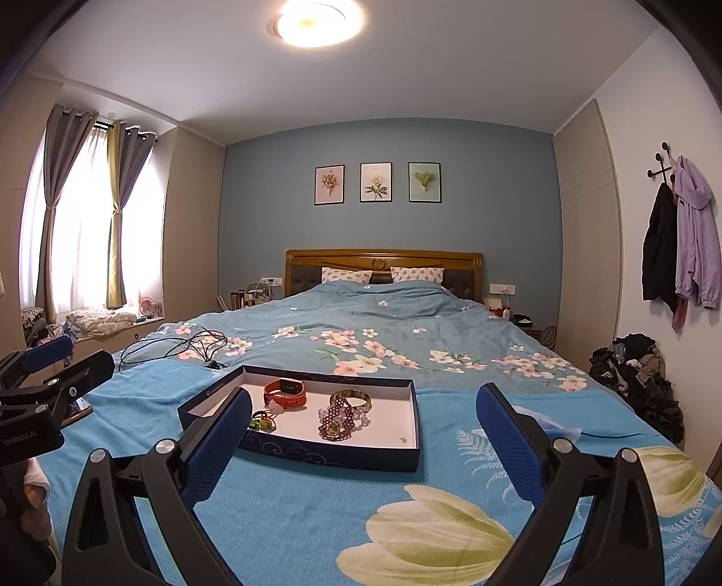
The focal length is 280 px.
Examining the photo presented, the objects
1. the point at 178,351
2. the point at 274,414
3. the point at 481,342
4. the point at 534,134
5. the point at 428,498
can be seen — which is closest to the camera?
the point at 428,498

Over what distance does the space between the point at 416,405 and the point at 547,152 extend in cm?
296.1

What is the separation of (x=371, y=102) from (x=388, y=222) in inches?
46.13

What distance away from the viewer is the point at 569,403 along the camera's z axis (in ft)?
1.160

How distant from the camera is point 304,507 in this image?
0.199 metres

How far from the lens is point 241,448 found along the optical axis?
273mm

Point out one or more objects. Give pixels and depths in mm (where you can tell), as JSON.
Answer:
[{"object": "orange watch", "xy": [285, 392]}, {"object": "gold bangle", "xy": [350, 399]}, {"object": "blue blanket", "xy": [316, 519], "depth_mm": 186}, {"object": "purple bead bracelet", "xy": [337, 422]}]

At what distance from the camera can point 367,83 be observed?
65.39 inches

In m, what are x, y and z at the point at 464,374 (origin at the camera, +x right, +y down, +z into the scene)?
(0.280, 0.172, 0.716)

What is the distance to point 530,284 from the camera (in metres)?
2.237

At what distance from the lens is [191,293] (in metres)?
2.453

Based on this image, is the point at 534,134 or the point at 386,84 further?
the point at 534,134

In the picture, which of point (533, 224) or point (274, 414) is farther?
point (533, 224)

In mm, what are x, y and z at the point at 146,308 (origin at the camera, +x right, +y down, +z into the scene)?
(-2036, -34, 2036)

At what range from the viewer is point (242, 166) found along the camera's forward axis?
2.605 metres

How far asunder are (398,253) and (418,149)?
1.049 meters

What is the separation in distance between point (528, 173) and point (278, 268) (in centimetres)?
267.4

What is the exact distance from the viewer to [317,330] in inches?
39.58
